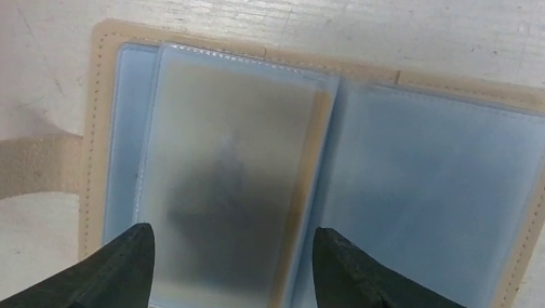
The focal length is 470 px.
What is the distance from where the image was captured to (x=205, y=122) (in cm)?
15.5

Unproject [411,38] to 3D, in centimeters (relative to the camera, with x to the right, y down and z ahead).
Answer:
(4.4, -3.7, 15.5)

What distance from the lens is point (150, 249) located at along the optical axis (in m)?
0.141

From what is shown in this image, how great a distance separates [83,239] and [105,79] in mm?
62

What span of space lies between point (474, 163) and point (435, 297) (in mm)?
83

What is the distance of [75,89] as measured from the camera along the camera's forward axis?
16.3cm

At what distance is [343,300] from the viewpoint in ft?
0.346

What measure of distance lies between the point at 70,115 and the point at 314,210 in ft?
0.305

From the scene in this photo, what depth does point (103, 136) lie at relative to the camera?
0.542ft

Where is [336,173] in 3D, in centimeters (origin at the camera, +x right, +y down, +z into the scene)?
(2.1, 0.7, 16.0)

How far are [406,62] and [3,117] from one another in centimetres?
14.3

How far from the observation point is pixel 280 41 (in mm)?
157

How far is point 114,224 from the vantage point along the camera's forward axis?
16.6 cm

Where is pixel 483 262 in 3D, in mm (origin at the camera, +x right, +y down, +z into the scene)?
(75, 38, 169)

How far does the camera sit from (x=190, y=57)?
0.502 feet

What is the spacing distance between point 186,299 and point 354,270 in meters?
0.088

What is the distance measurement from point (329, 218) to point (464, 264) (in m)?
0.051

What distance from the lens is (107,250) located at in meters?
0.114
